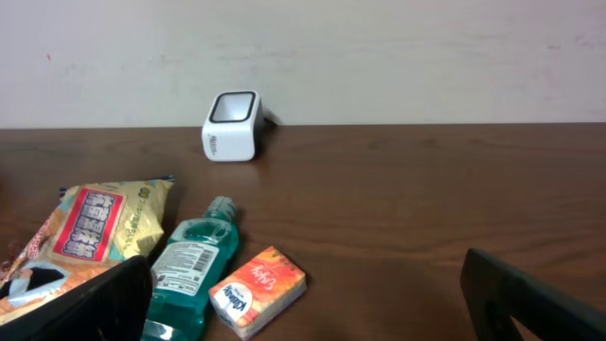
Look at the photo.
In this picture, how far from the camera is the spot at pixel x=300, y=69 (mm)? 552 millimetres
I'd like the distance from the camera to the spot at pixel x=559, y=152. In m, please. 0.431 metres
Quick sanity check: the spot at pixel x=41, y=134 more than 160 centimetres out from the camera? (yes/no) no
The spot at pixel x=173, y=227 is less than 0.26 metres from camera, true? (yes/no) no
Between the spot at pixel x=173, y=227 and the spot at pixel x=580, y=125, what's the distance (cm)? 63.9 centimetres
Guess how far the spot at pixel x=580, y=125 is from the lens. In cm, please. 49.5 centimetres
